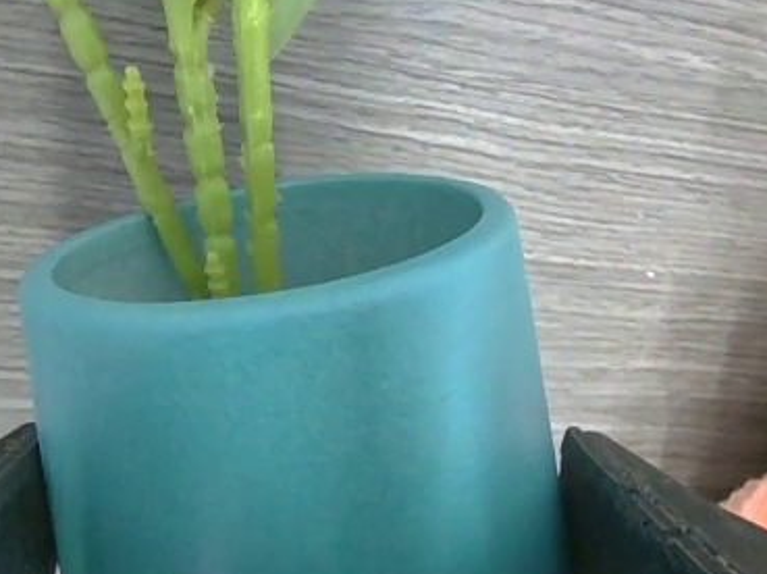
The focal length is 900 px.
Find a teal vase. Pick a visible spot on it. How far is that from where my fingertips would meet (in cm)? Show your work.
Where the fingertips would meet: at (304, 450), depth ≈ 14.9 cm
Teal vase: at (296, 433), depth ≈ 10.1 cm
Forward = object depth - fingertip depth = 10.1 - 14.9 = -4.8 cm
Right of the fingertips ≈ 0.0 cm
Down from the fingertips ≈ -0.8 cm
Total distance = √(forward² + right² + down²) = √((-4.8)² + 0.0² + (-0.8)²) = 4.9 cm
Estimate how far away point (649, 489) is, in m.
0.114
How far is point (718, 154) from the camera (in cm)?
21.9
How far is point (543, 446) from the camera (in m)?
0.124
